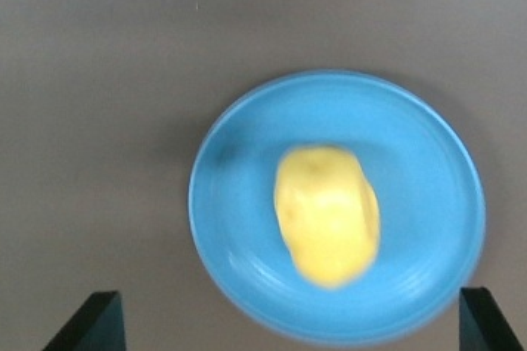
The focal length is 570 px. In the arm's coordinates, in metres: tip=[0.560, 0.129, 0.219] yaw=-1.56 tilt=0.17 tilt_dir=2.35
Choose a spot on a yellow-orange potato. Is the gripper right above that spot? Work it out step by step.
Yellow-orange potato: at (326, 219)
Going straight down, the gripper lands at: (350, 109)
Offset right in the image: about -0.011 m
Offset up in the image: about -0.056 m
Image right, in the arm's axes = (cos(yaw), sin(yaw)) = (cos(-1.56), sin(-1.56)) = (0.011, -1.000)
Image up, in the arm's axes = (-sin(yaw), cos(yaw)) = (1.000, 0.011)
Move = offset right * image right + offset up * image up = -0.011 * (0.011, -1.000) + (-0.056) * (1.000, 0.011) = (-0.056, 0.010) m
Target = tip + move = (0.560, 0.129) + (-0.056, 0.010) = (0.504, 0.139) m
Distance to move = sqrt((-0.056)^2 + 0.010^2) = 0.057 m
Lined up (within 0.02 m)? 0.057 >= 0.02, so no
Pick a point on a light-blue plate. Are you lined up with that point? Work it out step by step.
Light-blue plate: at (433, 180)
Going straight down, the gripper lands at: (350, 109)
Offset right in the image: about 0.053 m
Offset up in the image: about -0.048 m
Image right, in the arm's axes = (cos(yaw), sin(yaw)) = (cos(-1.56), sin(-1.56)) = (0.011, -1.000)
Image up, in the arm's axes = (-sin(yaw), cos(yaw)) = (1.000, 0.011)
Move = offset right * image right + offset up * image up = 0.053 * (0.011, -1.000) + (-0.048) * (1.000, 0.011) = (-0.047, -0.054) m
Target = tip + move = (0.560, 0.129) + (-0.047, -0.054) = (0.513, 0.075) m
Distance to move = sqrt((-0.047)^2 + (-0.054)^2) = 0.072 m
Lined up (within 0.02 m)? 0.072 >= 0.02, so no
